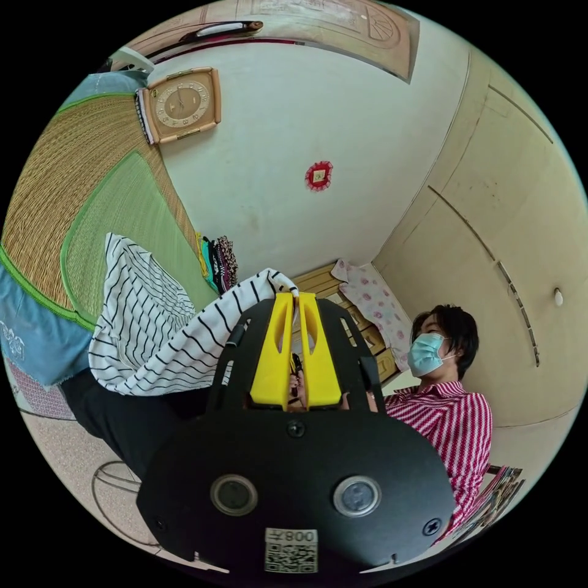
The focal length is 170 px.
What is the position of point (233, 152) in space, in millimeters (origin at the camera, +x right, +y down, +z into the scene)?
(-390, -907, 794)

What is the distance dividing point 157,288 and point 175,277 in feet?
0.664

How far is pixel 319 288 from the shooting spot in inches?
96.38

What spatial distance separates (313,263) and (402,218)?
1.774 meters

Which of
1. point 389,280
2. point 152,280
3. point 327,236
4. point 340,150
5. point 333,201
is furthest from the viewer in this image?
point 389,280

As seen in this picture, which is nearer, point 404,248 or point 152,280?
point 152,280

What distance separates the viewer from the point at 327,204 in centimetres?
156.5

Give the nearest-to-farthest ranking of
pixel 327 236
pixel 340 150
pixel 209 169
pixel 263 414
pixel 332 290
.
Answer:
pixel 263 414
pixel 209 169
pixel 340 150
pixel 327 236
pixel 332 290

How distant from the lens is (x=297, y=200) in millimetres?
1378

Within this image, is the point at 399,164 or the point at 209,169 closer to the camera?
the point at 209,169

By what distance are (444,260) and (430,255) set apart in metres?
0.265

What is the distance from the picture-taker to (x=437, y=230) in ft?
6.313

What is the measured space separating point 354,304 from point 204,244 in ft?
6.455

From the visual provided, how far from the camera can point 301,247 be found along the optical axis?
2030 millimetres

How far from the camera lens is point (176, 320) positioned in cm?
48.7

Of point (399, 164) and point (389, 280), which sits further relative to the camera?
point (389, 280)

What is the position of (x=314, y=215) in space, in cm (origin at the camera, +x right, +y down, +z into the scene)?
(18.5, -85.2, 164.3)

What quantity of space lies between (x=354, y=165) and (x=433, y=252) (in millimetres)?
1884

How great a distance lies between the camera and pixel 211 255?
1.144m

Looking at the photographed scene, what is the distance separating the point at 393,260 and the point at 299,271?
6.156 ft

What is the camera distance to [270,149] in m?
0.879

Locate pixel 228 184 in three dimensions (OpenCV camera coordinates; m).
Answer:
(-0.469, -0.788, 0.972)

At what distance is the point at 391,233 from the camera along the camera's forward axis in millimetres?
2738
